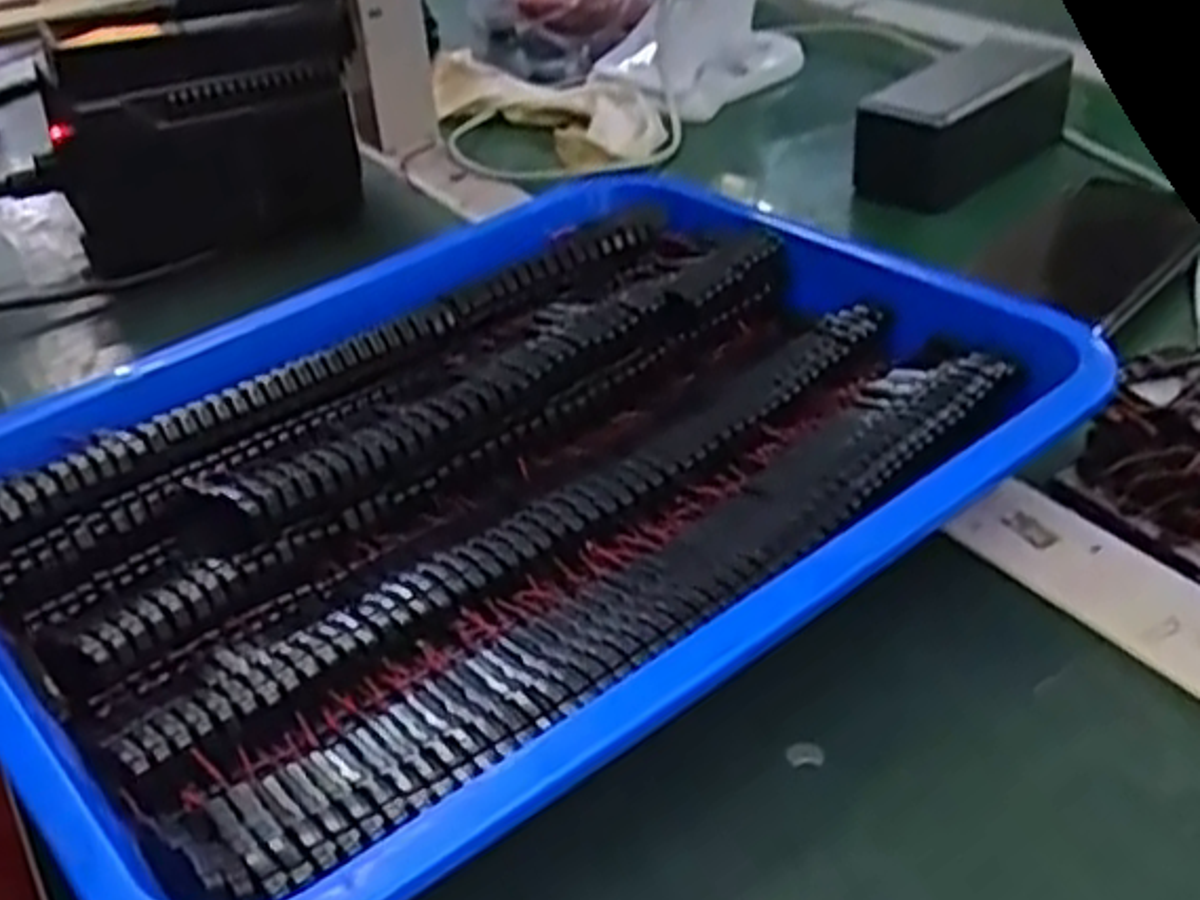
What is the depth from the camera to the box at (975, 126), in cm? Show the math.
Edge pixels: (851, 181), (1072, 65)
Actual size across the line of sight ≈ 12.9 cm
Apparent size = √((1072 - 851)² + (181 - 65)²) = 250 px
Focal length ≈ 1280 px
Depth = focal length × actual size / apparent size = 1280 × 12.9 / 250 = 66.0 cm
